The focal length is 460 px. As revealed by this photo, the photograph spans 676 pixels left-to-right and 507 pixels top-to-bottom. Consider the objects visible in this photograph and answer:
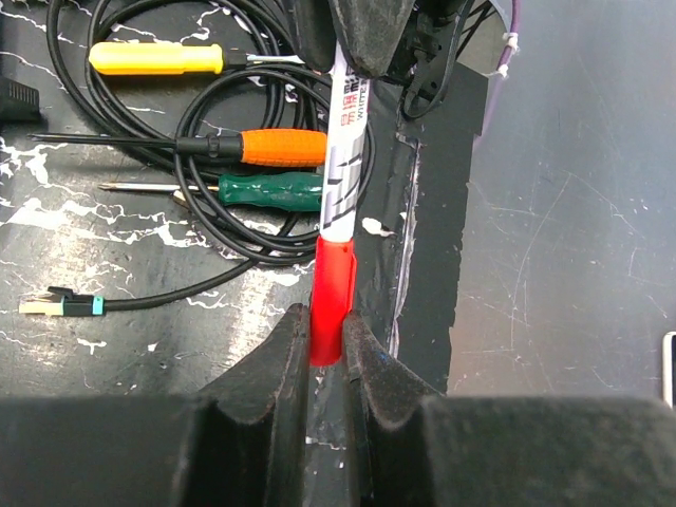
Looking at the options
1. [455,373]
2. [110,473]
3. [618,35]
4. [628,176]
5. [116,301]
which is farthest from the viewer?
[618,35]

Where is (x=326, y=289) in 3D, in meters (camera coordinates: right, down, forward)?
(-0.003, 0.011, 0.136)

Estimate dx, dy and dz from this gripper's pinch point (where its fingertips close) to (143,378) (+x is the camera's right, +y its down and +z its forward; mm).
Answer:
(-117, 58, 130)

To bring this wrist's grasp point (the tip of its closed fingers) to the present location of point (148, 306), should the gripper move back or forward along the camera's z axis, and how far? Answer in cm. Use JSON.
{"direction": "forward", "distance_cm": 13.8}

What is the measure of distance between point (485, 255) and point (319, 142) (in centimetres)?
18.3

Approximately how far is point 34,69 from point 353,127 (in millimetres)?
270

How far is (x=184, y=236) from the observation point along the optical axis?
304 millimetres

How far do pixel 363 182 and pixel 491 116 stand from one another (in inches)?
7.10

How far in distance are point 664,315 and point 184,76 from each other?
52.5 centimetres

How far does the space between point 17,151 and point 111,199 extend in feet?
0.20

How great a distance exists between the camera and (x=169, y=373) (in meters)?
0.29

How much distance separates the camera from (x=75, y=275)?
0.901 feet

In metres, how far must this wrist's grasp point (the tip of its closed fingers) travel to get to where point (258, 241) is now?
0.16

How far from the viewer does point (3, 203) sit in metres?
0.27

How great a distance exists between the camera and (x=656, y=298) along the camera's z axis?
487mm

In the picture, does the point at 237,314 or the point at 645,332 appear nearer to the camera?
the point at 237,314

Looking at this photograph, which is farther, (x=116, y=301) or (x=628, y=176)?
(x=628, y=176)

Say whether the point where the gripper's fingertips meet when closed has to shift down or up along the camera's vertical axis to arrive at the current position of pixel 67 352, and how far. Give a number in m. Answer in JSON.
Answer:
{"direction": "down", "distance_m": 0.039}

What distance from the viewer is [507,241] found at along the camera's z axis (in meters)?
0.42

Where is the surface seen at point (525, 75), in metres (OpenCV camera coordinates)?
(0.190, -0.180, 0.464)

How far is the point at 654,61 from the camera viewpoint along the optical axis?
562 mm

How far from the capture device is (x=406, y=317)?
0.36 m

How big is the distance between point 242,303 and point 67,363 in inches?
4.34

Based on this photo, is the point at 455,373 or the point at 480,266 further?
the point at 480,266

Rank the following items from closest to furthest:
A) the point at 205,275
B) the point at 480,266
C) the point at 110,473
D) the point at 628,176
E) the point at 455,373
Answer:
the point at 110,473
the point at 205,275
the point at 455,373
the point at 480,266
the point at 628,176

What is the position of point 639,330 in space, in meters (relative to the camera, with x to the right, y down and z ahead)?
(0.310, 0.079, 0.467)

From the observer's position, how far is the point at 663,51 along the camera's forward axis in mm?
575
